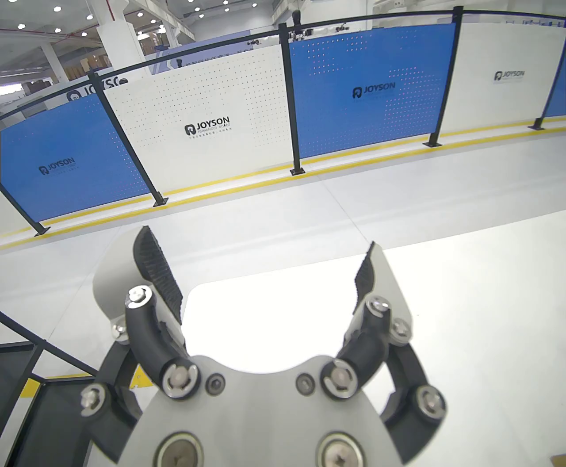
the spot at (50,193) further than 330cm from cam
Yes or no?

no

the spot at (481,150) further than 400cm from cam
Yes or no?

no

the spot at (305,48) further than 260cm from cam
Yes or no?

no

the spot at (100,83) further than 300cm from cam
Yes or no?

no

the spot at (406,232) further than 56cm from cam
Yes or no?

yes

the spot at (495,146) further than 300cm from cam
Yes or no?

no

